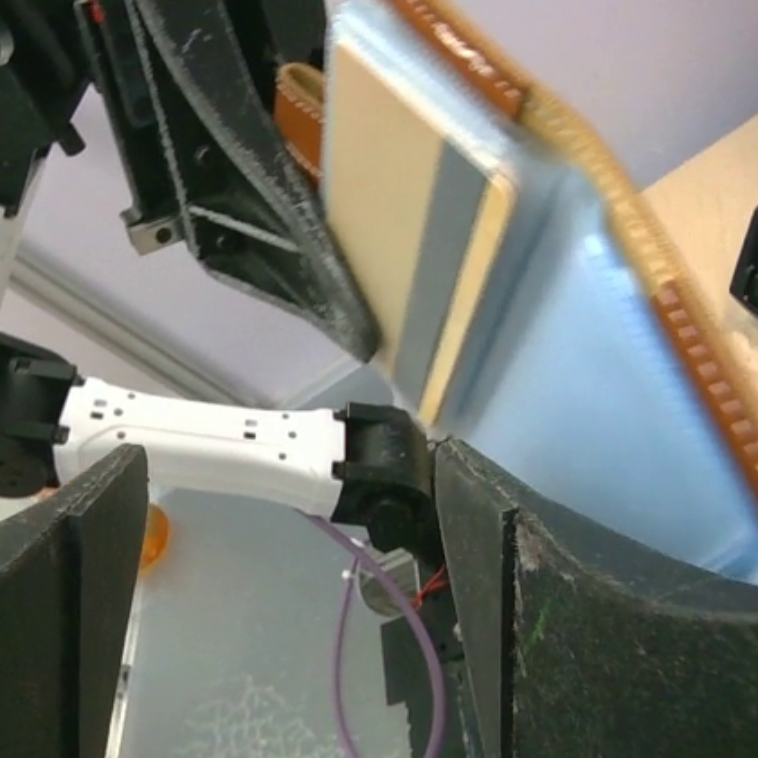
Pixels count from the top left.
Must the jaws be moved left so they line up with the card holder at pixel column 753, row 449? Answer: nope
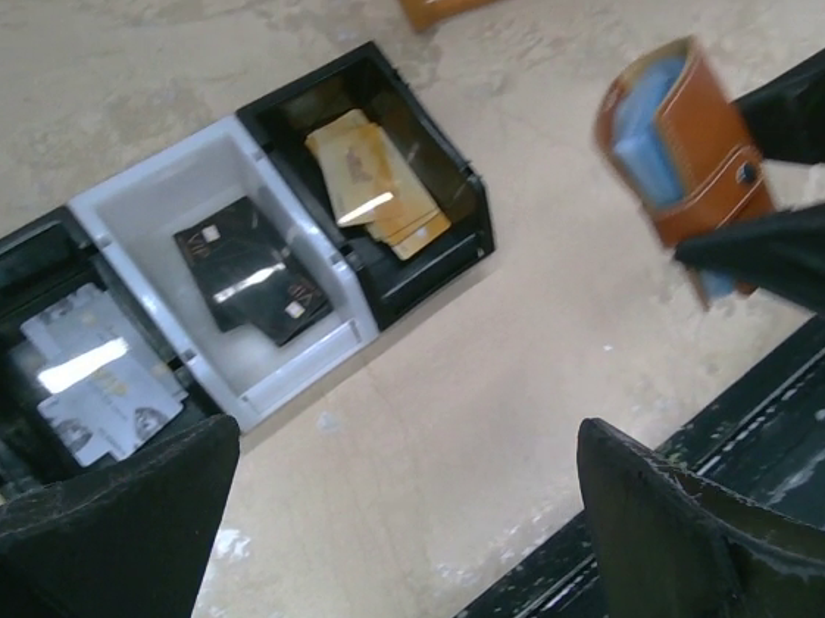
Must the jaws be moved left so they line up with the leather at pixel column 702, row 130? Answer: nope
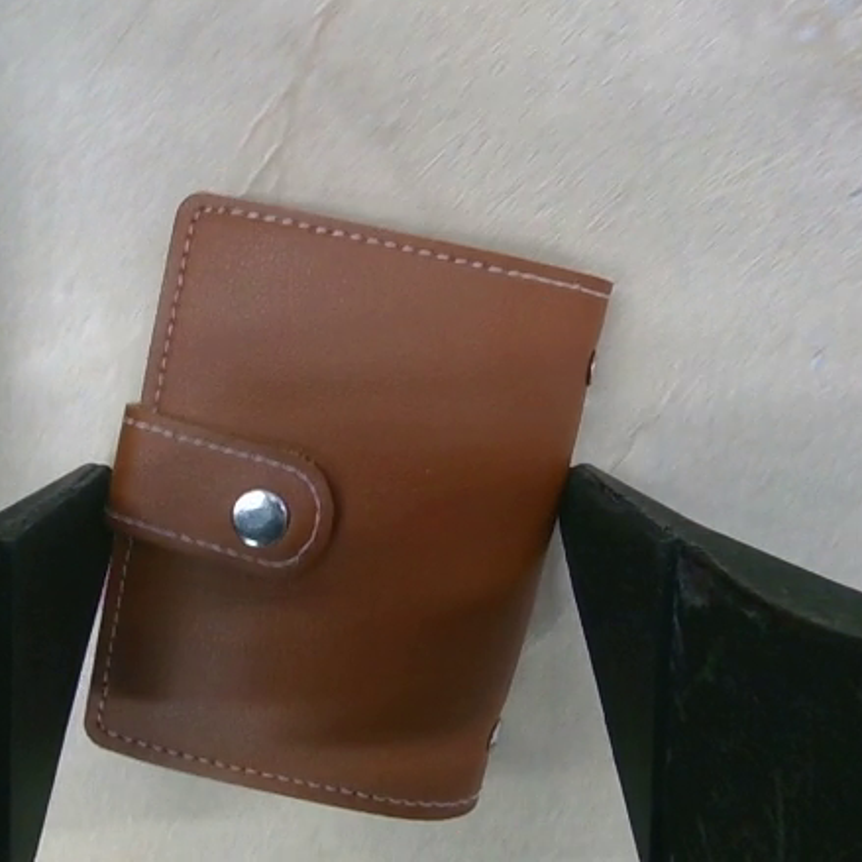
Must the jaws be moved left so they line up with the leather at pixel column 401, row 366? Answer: nope
